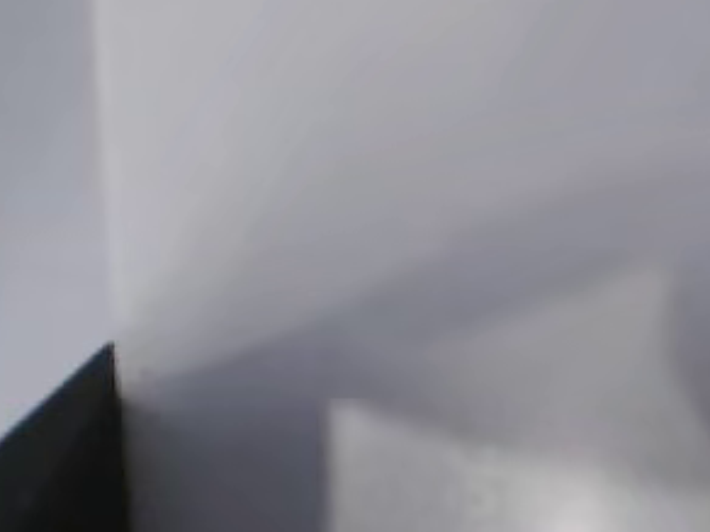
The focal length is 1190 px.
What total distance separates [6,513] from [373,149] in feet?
0.123

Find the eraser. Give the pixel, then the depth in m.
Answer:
[487,180], 0.096 m

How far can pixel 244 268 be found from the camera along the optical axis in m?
0.099

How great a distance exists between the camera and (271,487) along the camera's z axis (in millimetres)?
108

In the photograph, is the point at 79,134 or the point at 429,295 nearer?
the point at 429,295

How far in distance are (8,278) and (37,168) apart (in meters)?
0.021

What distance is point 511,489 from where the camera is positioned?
4.17 inches

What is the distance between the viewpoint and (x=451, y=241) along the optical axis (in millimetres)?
97

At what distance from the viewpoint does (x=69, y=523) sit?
0.095 m

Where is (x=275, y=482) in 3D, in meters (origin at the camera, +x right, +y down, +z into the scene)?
(-0.007, 0.019, 0.107)

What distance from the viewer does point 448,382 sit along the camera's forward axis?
0.333 ft

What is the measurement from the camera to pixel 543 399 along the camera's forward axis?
0.102 meters

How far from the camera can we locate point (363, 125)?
95 millimetres

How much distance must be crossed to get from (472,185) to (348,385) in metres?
0.020

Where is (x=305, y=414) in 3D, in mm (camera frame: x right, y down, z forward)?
(-4, 12, 104)

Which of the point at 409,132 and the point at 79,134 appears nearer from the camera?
the point at 409,132

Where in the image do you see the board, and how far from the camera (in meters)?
[485,108], 0.094 meters
